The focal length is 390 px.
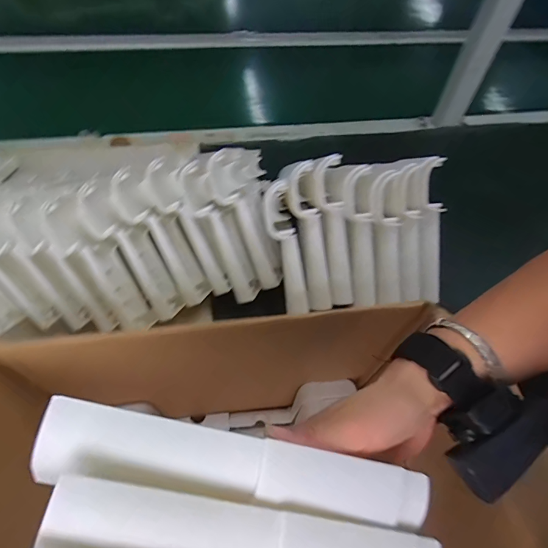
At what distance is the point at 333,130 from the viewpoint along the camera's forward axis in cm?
74.5

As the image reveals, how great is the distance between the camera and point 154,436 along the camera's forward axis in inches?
7.25

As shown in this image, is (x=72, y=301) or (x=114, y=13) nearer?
(x=72, y=301)

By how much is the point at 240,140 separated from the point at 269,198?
0.327 m

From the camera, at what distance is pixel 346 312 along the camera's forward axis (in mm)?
392

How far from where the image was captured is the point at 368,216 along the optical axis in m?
0.460

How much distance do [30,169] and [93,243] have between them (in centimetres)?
26.0

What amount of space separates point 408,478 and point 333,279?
0.288m

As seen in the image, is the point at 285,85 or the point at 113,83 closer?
the point at 113,83

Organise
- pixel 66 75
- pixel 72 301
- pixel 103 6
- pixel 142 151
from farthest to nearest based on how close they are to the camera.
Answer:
pixel 103 6, pixel 66 75, pixel 142 151, pixel 72 301

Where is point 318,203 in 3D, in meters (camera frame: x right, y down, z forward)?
(0.054, -0.085, 0.465)

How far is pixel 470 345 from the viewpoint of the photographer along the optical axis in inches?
9.85

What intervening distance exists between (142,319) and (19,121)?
33.93 inches

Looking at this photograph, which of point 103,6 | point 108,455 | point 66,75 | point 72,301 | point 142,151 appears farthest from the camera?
point 103,6

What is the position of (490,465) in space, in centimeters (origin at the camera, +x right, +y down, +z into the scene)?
(12.3, 10.9, 21.9)

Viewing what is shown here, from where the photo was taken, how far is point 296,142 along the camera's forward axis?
0.724 meters

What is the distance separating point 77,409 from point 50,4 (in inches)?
49.91

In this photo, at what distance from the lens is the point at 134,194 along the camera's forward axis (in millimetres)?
507

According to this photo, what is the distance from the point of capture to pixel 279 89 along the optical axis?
122.7 cm

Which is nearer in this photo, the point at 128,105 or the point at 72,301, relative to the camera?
the point at 72,301

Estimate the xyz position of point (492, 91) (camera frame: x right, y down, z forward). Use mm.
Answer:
(770, -641, 1355)

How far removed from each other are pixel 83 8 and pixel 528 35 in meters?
1.247

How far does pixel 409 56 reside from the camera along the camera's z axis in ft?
3.359
